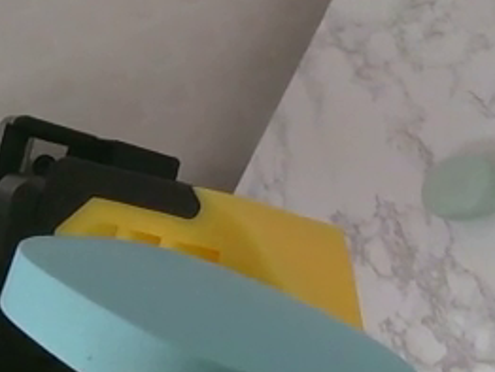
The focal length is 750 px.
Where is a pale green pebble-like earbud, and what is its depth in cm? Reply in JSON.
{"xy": [467, 186], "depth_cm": 49.7}
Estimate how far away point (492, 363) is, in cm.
46.6
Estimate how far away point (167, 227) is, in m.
0.133
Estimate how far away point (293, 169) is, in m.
0.703
